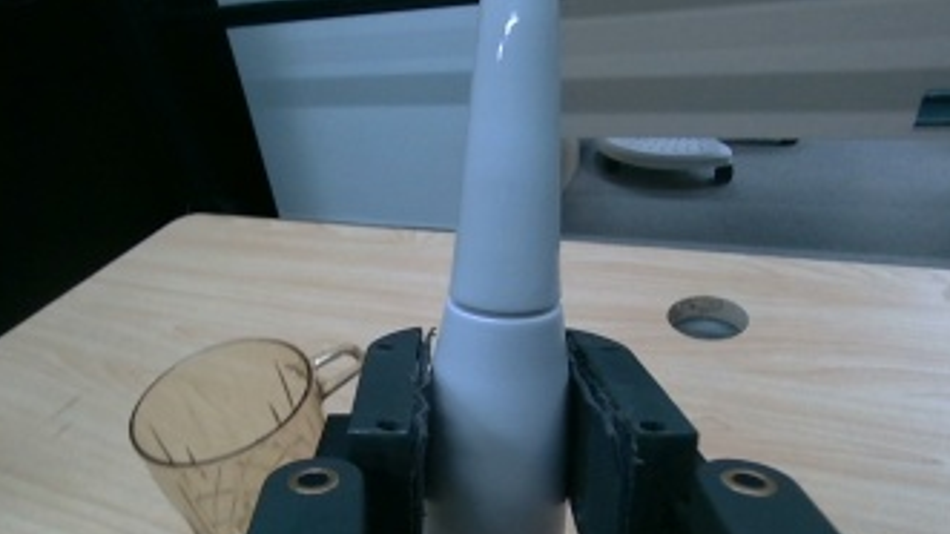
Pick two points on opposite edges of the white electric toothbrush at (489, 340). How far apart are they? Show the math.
True size: about 1.8 cm
Edges: (441, 338), (564, 345)
Size in pixels = sqrt((564 - 441)^2 + (345 - 338)^2) = 123 px
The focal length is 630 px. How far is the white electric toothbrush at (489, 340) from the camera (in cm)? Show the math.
Distance from the camera = focal length * true size / size in pixels = 630 * 1.8 / 123 = 9.2 cm
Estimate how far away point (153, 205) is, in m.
1.548
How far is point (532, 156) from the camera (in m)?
0.083
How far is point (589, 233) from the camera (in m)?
1.722
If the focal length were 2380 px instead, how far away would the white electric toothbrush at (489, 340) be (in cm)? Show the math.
Distance from the camera = focal length * true size / size in pixels = 2380 * 1.8 / 123 = 34.8 cm
